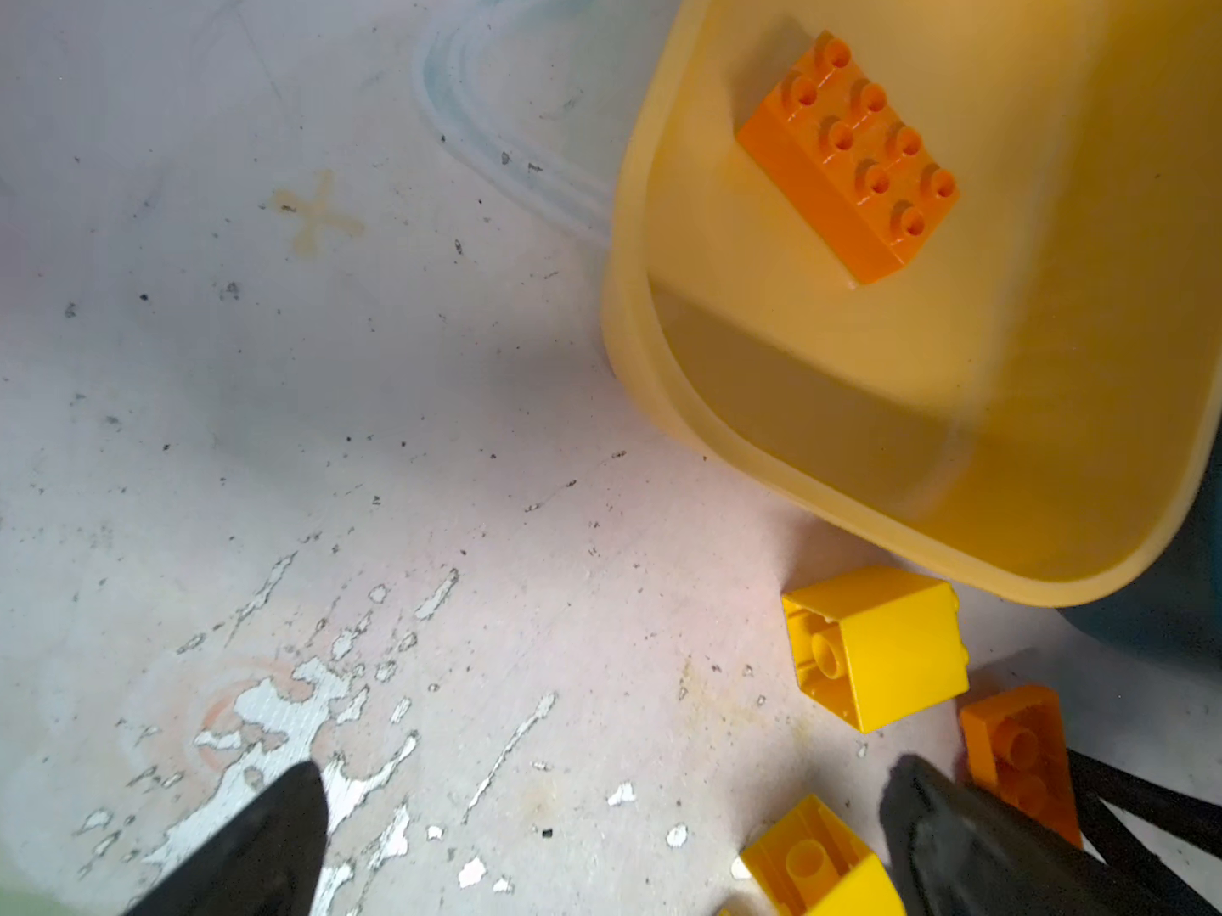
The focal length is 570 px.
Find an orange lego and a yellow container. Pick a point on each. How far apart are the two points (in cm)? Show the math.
Orange lego: pixel (850, 161), depth ≈ 17.2 cm
Yellow container: pixel (1132, 339), depth ≈ 16.8 cm
Gap across the image ≈ 9.6 cm
Depth gap = 17.2 - 16.8 = 0.4 cm
Straight-line distance = √(gap across the image² + depth gap²) = √(9.6² + 0.4²) = 9.6 cm
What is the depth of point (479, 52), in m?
0.17
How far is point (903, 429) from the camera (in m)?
0.20
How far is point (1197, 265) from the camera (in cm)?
16.0
